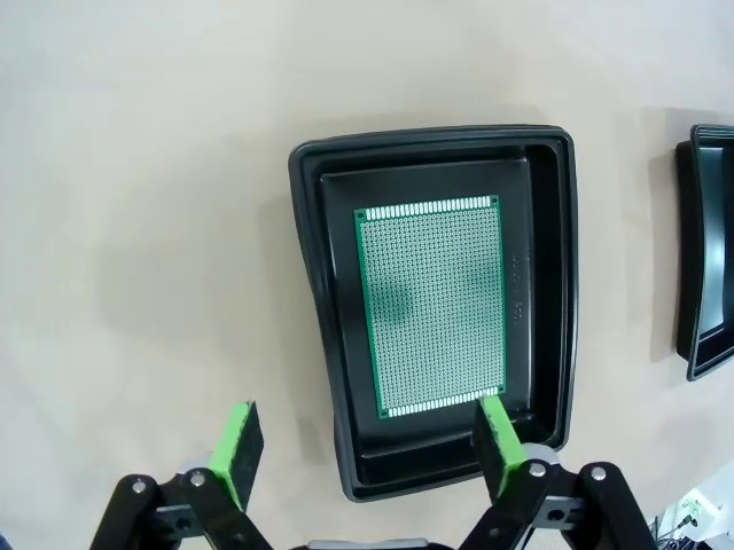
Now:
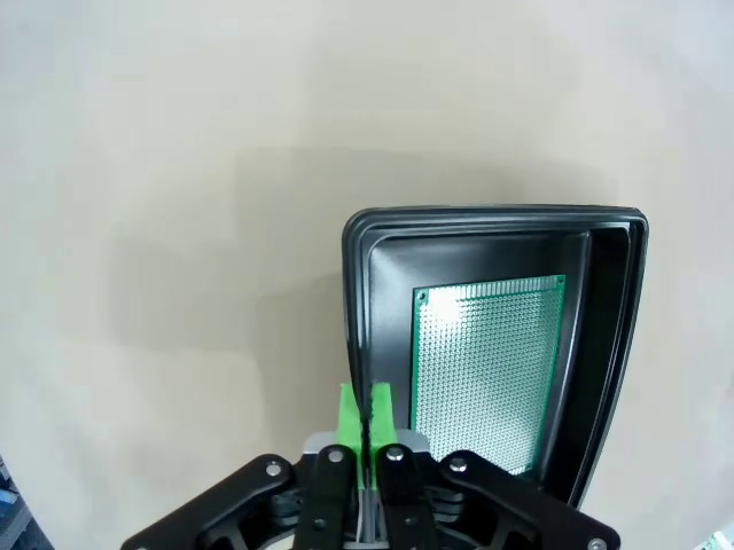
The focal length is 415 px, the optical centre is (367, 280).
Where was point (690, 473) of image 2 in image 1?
[604, 435]
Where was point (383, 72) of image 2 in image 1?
[133, 81]
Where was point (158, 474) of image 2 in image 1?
[41, 443]
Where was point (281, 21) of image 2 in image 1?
[65, 62]
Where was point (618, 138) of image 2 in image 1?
[373, 76]
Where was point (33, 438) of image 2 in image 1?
out of view
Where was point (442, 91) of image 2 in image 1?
[179, 82]
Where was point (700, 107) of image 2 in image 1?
[495, 23]
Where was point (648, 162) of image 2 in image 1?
[419, 92]
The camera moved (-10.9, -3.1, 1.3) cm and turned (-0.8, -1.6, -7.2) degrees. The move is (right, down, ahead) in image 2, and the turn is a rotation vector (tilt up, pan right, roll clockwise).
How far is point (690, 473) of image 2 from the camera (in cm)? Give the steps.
In image 1: (604, 435)
Lens distortion: too large to triangulate
Depth ≈ 25.5 cm
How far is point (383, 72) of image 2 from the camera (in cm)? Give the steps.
In image 1: (133, 81)
Lens distortion: too large to triangulate
Depth ≈ 16.2 cm
